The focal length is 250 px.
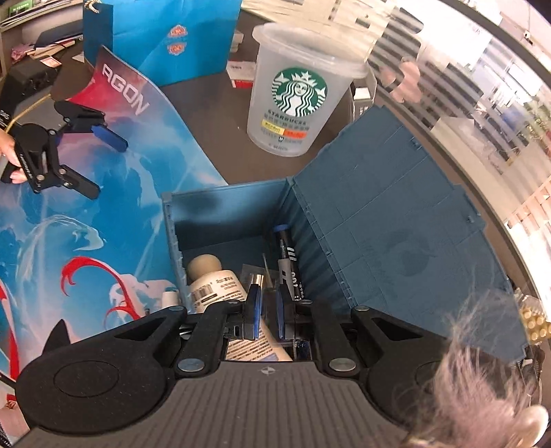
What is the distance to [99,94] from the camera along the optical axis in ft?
1.154

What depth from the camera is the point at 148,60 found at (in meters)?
0.359

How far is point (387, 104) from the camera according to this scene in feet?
1.142

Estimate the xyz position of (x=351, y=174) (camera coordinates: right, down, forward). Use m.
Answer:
(0.063, -0.040, 0.180)

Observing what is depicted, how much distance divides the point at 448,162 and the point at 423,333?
0.350 m

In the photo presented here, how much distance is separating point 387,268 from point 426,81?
214.7cm

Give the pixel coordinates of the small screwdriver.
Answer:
[265, 264]

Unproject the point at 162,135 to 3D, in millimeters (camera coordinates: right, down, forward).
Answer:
(-153, -138, 342)

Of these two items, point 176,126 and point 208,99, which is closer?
point 176,126

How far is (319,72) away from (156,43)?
0.309 m

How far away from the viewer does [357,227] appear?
174mm

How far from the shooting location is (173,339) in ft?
0.243

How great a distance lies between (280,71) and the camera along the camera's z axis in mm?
271

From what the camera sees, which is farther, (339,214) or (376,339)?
(339,214)

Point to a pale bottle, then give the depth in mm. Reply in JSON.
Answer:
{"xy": [213, 286], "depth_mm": 175}

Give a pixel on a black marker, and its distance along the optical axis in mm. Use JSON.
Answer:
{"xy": [289, 255], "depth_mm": 227}

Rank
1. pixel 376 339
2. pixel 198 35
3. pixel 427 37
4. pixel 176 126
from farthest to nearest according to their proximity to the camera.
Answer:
1. pixel 427 37
2. pixel 198 35
3. pixel 176 126
4. pixel 376 339

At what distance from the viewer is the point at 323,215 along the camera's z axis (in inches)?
7.66

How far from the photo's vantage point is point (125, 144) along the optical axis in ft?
0.996

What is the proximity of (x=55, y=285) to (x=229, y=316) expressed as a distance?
23.1cm
